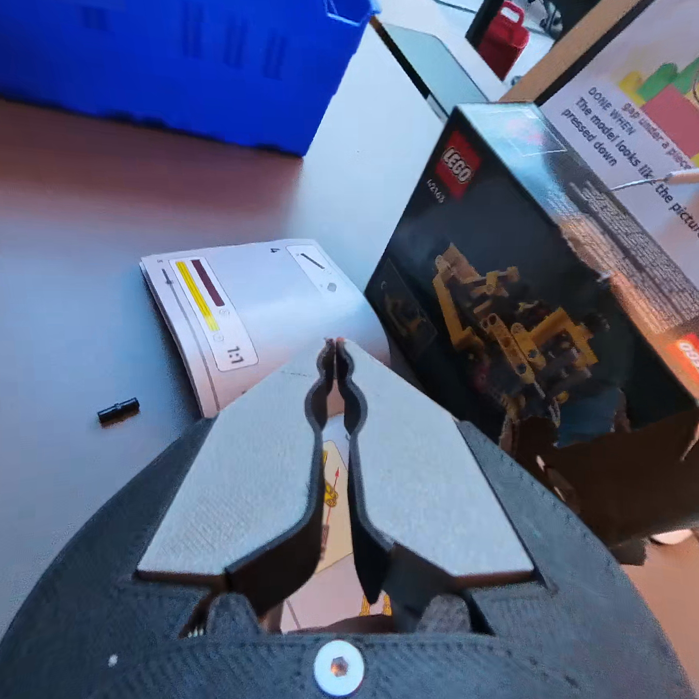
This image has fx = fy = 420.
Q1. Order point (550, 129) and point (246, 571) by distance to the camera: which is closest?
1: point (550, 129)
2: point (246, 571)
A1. 2

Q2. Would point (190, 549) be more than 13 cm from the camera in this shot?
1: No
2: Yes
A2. 1

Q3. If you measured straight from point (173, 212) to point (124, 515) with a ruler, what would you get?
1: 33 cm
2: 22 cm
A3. 2

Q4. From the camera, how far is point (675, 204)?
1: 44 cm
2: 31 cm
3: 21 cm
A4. 3

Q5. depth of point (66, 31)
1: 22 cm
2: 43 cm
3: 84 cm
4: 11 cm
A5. 1

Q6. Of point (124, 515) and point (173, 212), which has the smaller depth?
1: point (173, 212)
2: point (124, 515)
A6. 2

